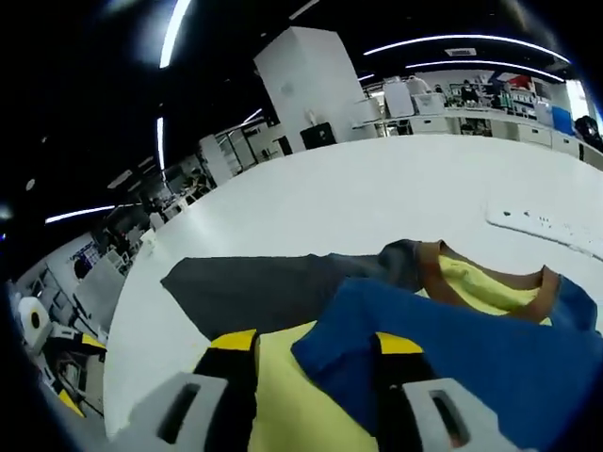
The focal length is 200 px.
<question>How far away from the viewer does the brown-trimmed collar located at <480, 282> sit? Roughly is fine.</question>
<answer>11 centimeters</answer>
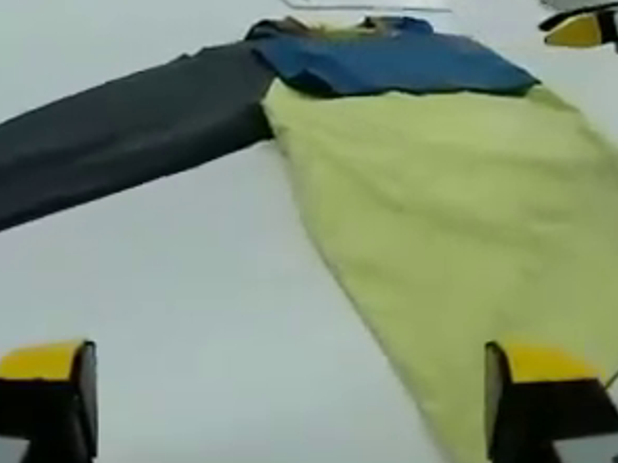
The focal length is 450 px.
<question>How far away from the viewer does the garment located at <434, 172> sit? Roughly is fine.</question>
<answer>28 centimeters</answer>
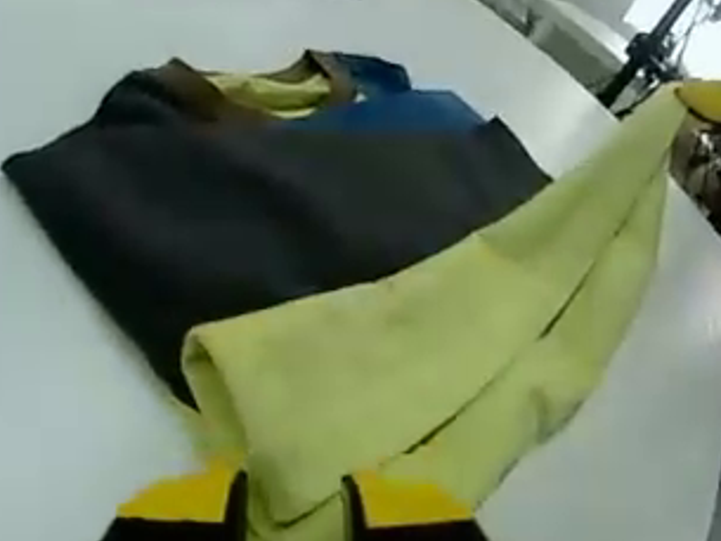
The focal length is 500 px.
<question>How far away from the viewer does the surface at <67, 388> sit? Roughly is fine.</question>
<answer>13 centimeters</answer>
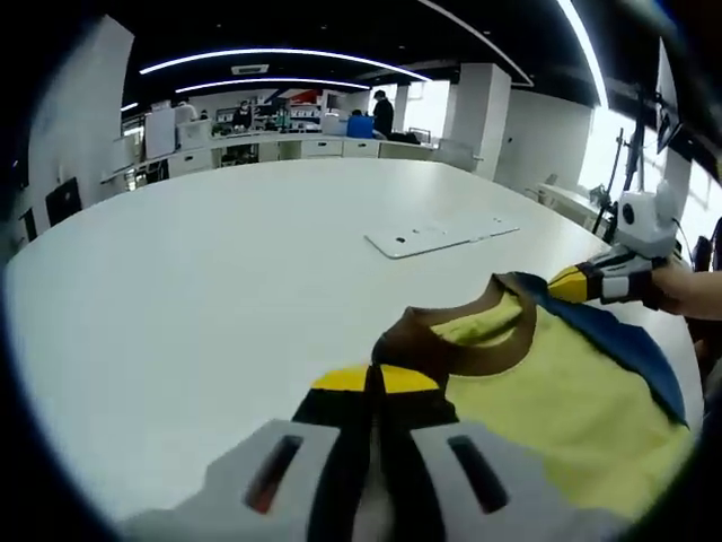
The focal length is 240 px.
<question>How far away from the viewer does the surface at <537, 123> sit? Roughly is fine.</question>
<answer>327 centimeters</answer>
